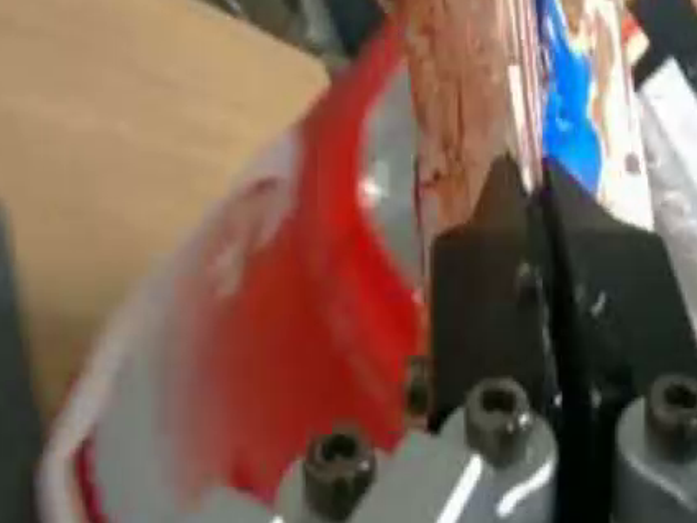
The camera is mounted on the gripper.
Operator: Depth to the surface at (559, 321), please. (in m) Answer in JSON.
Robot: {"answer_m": 0.118}
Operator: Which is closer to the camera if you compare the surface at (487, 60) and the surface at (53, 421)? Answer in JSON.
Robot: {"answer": "surface at (487, 60)"}
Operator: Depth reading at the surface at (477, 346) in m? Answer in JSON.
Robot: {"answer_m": 0.107}
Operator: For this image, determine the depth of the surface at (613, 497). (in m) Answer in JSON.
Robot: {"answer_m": 0.095}
